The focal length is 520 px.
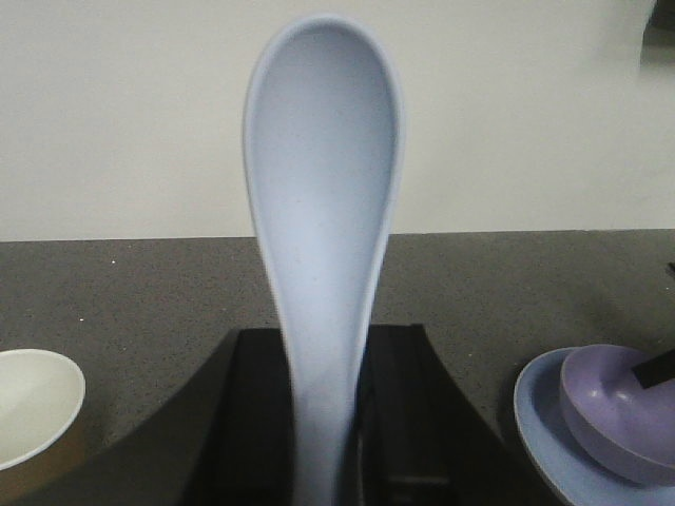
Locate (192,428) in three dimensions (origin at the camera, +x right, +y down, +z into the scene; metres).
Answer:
(-0.019, 0.028, 0.076)

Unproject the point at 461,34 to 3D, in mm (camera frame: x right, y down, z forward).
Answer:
(166, -244, 645)

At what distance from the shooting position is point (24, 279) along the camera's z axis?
60.4 cm

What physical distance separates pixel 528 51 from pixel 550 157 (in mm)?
166

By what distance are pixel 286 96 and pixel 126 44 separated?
0.543 metres

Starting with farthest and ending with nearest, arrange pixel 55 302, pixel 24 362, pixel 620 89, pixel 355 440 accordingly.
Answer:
pixel 620 89
pixel 55 302
pixel 24 362
pixel 355 440

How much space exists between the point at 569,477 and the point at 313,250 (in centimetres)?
42.8

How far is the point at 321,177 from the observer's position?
0.366 feet

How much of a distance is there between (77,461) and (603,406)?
0.449 metres

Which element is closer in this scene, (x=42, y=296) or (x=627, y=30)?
(x=42, y=296)

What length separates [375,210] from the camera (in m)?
0.108

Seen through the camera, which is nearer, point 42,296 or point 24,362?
point 24,362

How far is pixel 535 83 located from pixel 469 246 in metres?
0.238

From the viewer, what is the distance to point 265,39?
598 millimetres

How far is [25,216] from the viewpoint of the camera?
2.153ft

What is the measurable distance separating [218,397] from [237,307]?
524 mm

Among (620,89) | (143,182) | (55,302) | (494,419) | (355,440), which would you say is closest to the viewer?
(355,440)

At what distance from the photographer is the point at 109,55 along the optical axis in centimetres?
58.0

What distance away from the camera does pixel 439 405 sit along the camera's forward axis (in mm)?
86

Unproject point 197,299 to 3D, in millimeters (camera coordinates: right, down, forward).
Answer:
(-148, 78, 602)

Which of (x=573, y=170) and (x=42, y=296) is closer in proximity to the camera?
(x=42, y=296)

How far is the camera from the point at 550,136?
2.437ft

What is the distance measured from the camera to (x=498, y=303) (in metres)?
0.650
